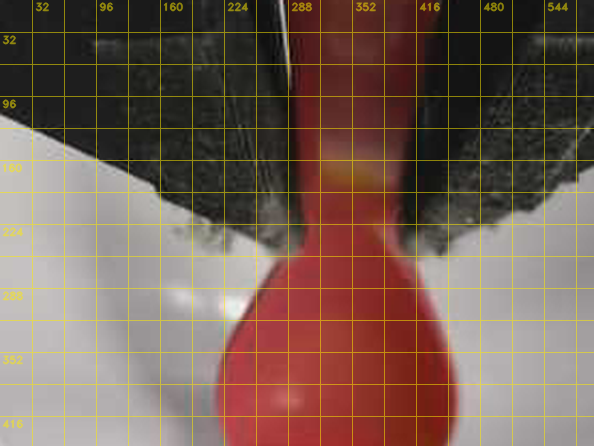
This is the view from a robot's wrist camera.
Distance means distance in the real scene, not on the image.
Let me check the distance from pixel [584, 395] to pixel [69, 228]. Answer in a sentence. A straight line from pixel [584, 395] to pixel [69, 228] would be 9.5 cm long.
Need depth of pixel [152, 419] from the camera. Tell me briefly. The range from the camera to pixel [152, 419] is 24.0 cm.
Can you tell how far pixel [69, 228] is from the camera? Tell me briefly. Pixel [69, 228] has a depth from the camera of 24.0 cm.
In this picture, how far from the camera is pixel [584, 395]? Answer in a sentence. The estimated depth of pixel [584, 395] from the camera is 24.7 cm.
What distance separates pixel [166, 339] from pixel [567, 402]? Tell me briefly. The estimated distance from pixel [567, 402] to pixel [166, 339] is 7.3 cm.
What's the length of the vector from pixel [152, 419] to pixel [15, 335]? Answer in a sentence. A straight line from pixel [152, 419] to pixel [15, 335] would be 3.2 cm long.
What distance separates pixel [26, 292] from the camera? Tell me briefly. The picture puts pixel [26, 292] at a depth of 22.7 cm.
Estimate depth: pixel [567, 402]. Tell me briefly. The camera sees pixel [567, 402] at a depth of 24.9 cm.
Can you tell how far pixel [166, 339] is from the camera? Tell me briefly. Pixel [166, 339] sits 25.2 cm from the camera.
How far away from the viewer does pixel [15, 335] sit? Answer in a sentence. In this image, the depth of pixel [15, 335] is roughly 22.1 cm.
